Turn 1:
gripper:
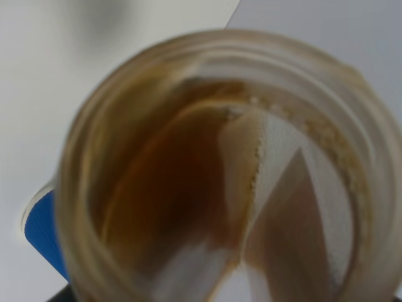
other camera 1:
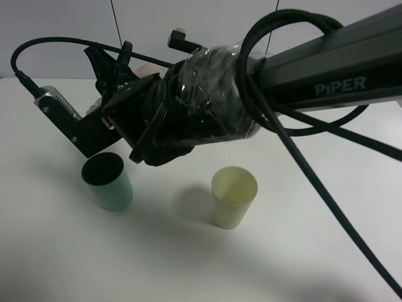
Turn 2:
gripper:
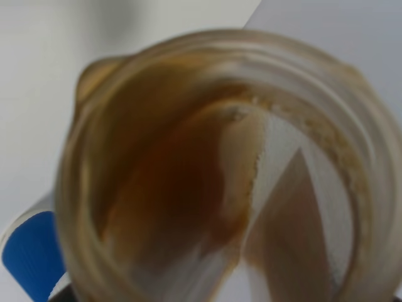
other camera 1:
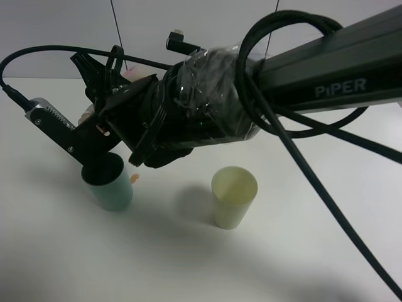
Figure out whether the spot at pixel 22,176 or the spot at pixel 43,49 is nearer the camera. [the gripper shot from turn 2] the spot at pixel 43,49
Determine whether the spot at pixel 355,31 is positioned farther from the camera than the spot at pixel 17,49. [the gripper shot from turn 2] yes
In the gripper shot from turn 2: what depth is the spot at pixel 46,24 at roughly 21.4 centimeters
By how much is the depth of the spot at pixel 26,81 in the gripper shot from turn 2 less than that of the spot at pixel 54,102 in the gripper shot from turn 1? 3.8 centimeters
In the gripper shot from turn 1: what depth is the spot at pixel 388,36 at roughly 48.6 centimeters
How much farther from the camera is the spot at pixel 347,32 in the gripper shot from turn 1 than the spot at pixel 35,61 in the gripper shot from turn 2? 27.0 centimeters
